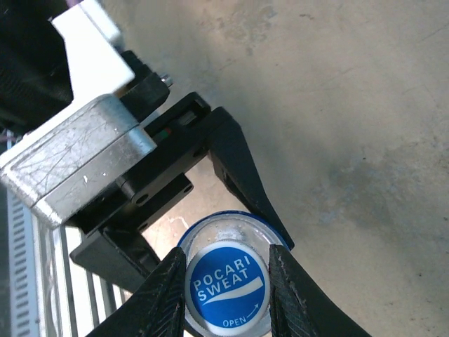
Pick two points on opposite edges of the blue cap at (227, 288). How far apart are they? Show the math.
Physical size ≈ 2.7 cm
Edge pixels: (185, 288), (269, 288)
Size in pixels = 269 - 185 = 84 px
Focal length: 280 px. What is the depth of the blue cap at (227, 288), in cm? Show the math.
Distance = focal length · physical size / size in pixels = 280 · 2.7 / 84 = 9.0 cm
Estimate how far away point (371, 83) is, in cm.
35.1
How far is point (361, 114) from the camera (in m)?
0.340
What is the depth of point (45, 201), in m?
0.079
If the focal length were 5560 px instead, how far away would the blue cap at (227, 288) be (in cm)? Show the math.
Distance = focal length · physical size / size in pixels = 5560 · 2.7 / 84 = 178.7 cm
